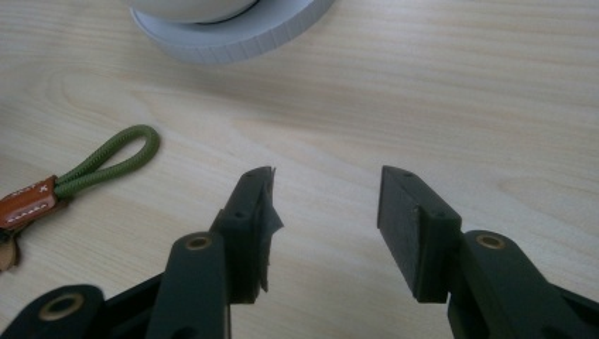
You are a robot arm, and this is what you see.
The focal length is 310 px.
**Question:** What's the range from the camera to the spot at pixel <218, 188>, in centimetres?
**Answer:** 17.4

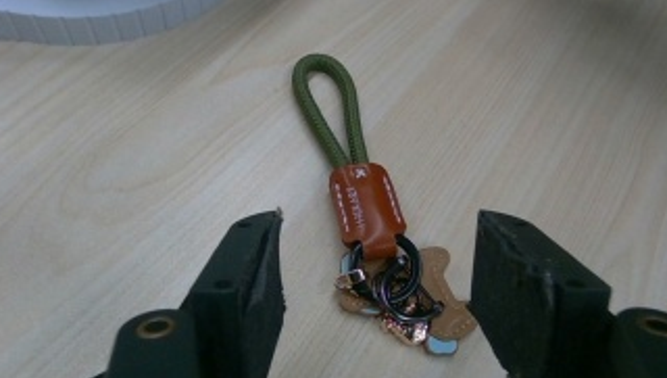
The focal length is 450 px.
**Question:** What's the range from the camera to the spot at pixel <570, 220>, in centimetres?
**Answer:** 20.7

